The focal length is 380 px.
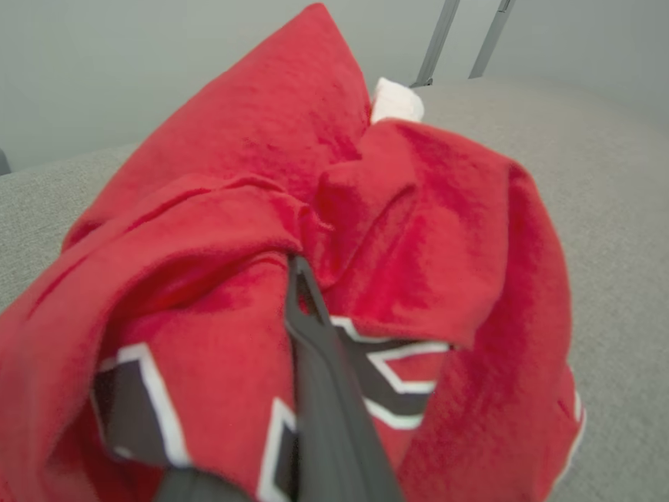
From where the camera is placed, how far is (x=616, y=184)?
37.7 centimetres

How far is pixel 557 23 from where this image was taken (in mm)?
880

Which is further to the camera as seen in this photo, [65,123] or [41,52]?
[65,123]

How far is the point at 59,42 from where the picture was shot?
1.391 feet

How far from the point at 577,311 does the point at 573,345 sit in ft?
0.094

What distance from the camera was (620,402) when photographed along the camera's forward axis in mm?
188

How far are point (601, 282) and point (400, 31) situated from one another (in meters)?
0.855

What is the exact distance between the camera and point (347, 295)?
0.327 feet

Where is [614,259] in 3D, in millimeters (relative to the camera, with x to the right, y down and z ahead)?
(189, 6, 277)

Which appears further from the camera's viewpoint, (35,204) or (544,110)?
(544,110)

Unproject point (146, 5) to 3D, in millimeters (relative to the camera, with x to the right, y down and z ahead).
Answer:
(-258, -341, 476)

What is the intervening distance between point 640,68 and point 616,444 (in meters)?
0.916

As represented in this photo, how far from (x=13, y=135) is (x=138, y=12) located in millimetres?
240

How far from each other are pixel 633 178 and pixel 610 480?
1.123 feet

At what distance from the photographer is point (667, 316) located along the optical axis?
245 mm

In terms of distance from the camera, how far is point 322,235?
10.4 centimetres

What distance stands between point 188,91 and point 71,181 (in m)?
0.430

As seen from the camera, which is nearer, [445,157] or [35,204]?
[445,157]

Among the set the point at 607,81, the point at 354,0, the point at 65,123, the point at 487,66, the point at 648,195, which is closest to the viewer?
the point at 648,195

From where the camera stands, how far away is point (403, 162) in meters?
0.115

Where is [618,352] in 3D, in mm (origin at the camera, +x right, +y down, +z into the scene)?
(147, 53, 211)

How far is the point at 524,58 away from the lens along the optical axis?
96.2 cm

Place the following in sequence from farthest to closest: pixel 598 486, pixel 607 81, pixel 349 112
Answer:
pixel 607 81 > pixel 598 486 > pixel 349 112
